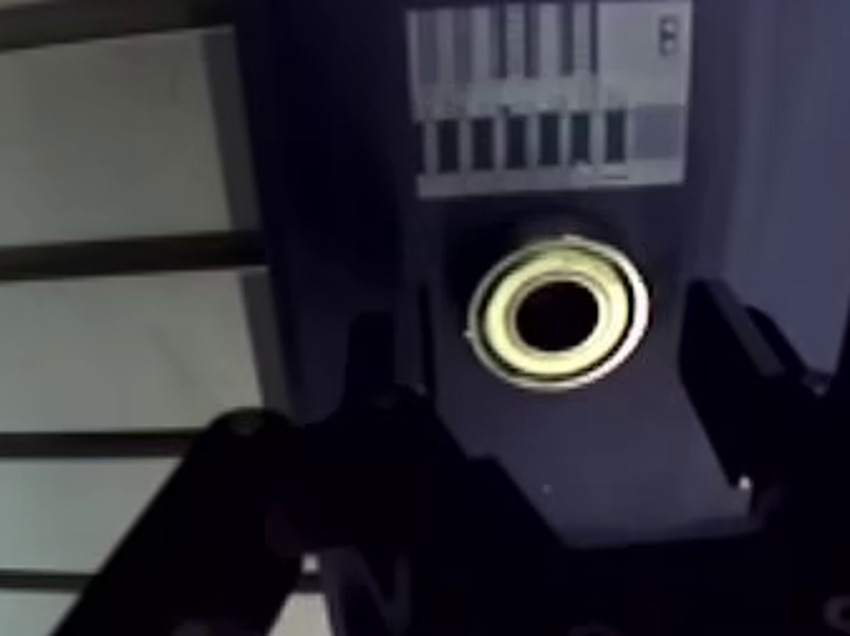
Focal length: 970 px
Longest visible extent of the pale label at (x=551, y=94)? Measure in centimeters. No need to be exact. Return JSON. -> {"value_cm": 5}
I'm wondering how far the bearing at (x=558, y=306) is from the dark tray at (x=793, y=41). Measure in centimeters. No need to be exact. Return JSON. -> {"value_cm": 7}
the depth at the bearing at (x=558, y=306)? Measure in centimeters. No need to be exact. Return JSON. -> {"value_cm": 18}
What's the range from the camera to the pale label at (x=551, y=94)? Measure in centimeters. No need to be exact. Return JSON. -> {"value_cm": 17}
